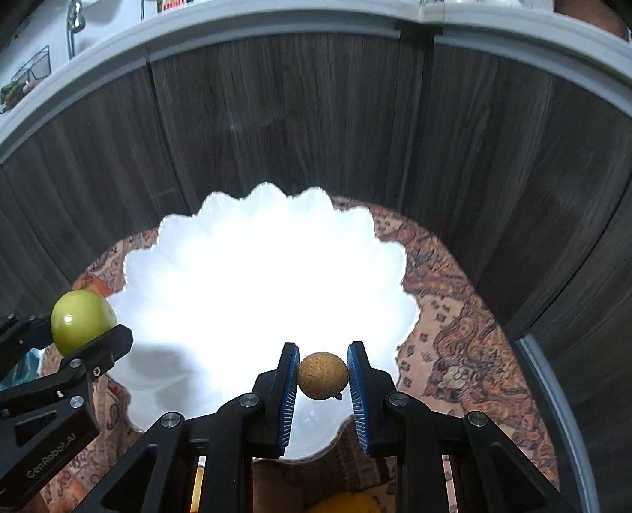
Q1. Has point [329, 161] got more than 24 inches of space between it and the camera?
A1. No

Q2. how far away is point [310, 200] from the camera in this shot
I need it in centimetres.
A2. 29.4

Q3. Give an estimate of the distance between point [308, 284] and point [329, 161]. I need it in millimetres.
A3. 283

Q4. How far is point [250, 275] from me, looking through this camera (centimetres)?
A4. 28.8

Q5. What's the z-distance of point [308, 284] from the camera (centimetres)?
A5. 27.4

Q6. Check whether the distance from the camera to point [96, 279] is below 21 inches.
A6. Yes

